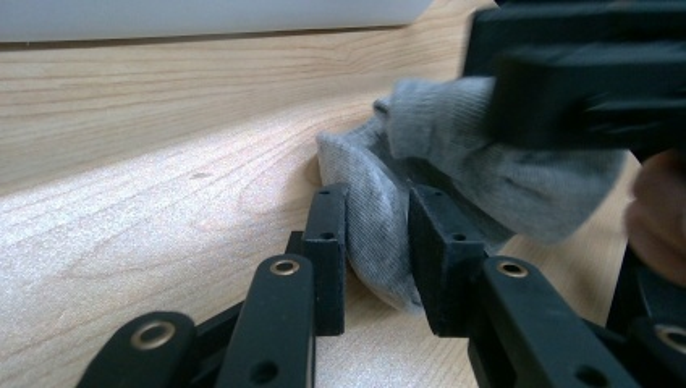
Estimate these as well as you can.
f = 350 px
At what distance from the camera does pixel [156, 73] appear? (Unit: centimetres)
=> 12.1
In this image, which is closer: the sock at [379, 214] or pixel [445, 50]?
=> sock at [379, 214]
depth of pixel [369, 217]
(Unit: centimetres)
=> 9.6
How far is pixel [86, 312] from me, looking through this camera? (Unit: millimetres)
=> 79
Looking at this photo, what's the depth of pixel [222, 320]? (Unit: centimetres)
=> 6.4
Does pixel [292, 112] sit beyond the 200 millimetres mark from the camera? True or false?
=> false
